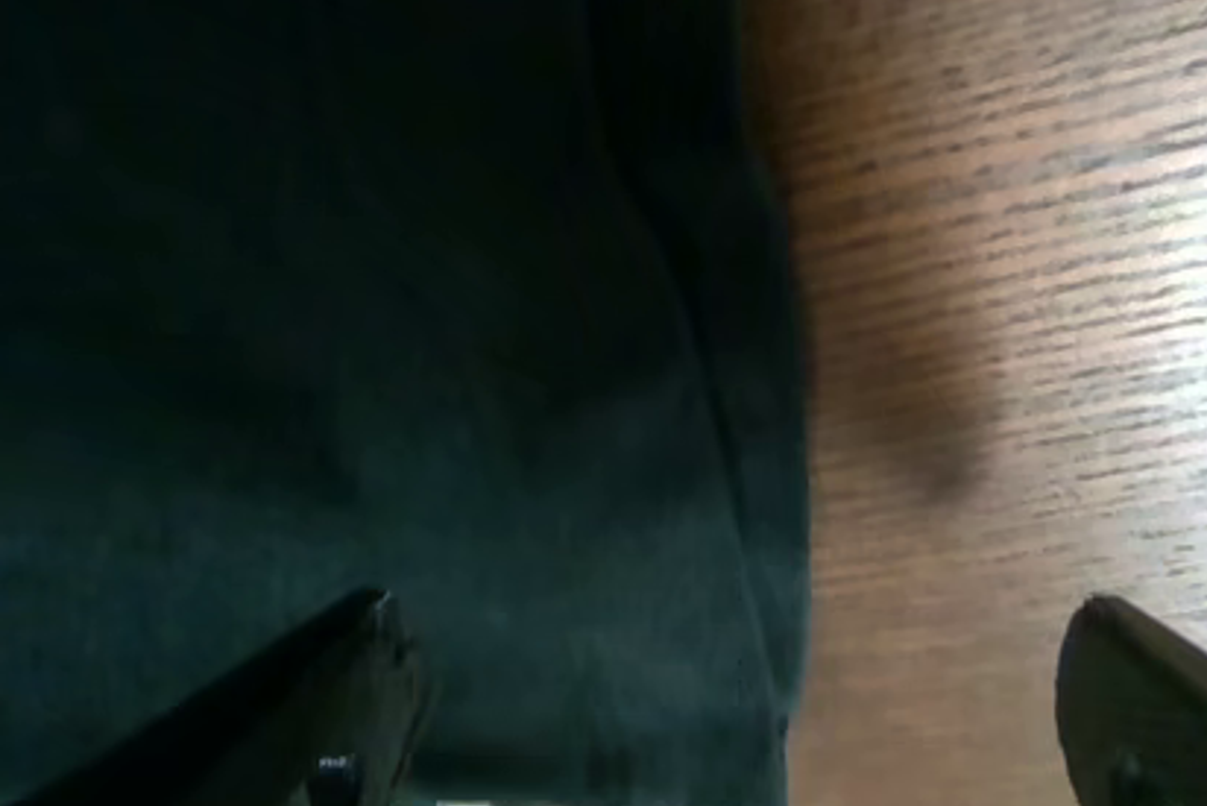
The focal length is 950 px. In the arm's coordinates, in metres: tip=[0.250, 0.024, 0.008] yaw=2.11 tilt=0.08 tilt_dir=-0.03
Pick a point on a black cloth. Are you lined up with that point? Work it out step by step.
Black cloth: pixel (303, 285)
Spot straight below the gripper: (738, 520)
Gap right in the image: about -0.045 m
Gap up in the image: about 0.029 m
Image right, in the arm's axes = (cos(yaw), sin(yaw)) = (cos(2.11), sin(2.11)) = (-0.513, 0.858)
Image up, in the arm's axes = (-sin(yaw), cos(yaw)) = (-0.858, -0.513)
Move = gap right * image right + gap up * image up = -0.045 * (-0.513, 0.858) + 0.029 * (-0.858, -0.513) = (-0.002, -0.053) m
Target = tip + move = (0.250, 0.024) + (-0.002, -0.053) = (0.248, -0.029) m
Distance to move = sqrt((-0.002)^2 + (-0.053)^2) = 0.053 m
Lined up (within 0.02 m)? 0.053 >= 0.02, so no
